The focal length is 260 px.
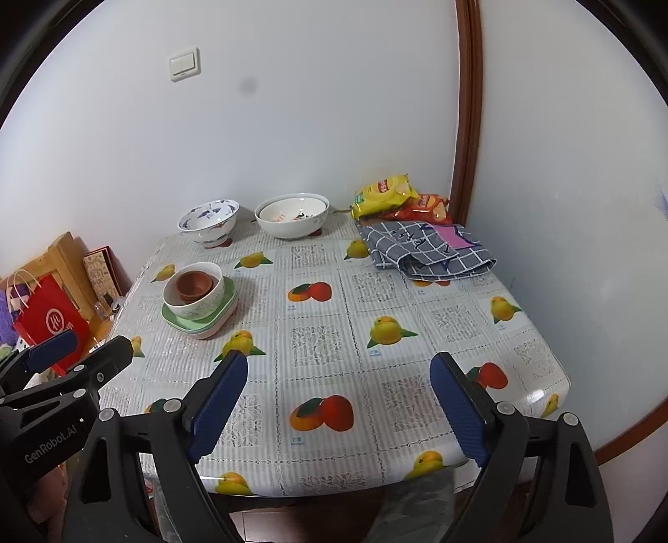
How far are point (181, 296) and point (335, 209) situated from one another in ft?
1.738

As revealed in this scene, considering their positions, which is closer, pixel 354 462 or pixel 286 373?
pixel 354 462

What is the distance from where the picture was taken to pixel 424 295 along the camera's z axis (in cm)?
48.2

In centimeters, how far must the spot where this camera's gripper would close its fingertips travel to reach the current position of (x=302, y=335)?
29.5

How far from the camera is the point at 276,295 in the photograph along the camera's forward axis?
0.487 metres

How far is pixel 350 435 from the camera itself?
11.38 inches

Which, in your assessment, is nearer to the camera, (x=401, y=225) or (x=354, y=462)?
(x=354, y=462)

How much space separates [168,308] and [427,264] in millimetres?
519

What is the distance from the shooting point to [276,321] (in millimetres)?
439

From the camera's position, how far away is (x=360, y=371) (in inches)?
14.23

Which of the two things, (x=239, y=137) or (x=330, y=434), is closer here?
(x=330, y=434)

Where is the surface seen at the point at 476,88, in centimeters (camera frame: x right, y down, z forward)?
(40.6, -58.2, 51.4)

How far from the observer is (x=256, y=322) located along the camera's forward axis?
43.7 cm

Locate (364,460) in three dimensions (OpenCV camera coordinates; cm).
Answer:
(3.1, 21.6, 26.2)

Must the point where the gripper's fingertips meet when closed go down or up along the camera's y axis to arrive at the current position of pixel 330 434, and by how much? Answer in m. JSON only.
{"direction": "down", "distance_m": 0.155}

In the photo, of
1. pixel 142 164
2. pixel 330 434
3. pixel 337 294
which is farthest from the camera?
pixel 142 164

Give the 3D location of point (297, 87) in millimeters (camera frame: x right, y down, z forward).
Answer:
(-112, -528, 534)

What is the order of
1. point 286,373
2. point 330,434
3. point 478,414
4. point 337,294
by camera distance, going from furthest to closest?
1. point 337,294
2. point 286,373
3. point 330,434
4. point 478,414

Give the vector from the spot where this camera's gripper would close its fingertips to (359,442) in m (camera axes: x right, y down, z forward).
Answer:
(0.024, 0.163, 0.152)

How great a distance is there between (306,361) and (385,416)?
142mm

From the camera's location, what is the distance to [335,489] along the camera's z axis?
24.1 cm

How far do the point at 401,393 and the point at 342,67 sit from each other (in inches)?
30.02

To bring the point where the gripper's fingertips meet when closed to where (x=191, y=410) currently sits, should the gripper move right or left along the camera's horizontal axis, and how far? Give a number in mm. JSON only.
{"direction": "left", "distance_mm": 50}

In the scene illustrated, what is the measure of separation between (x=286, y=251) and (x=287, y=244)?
0.037 meters

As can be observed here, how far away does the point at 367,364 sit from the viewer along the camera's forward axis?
36.9 centimetres

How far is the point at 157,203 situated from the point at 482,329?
37.14 inches

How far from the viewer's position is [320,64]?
497 mm
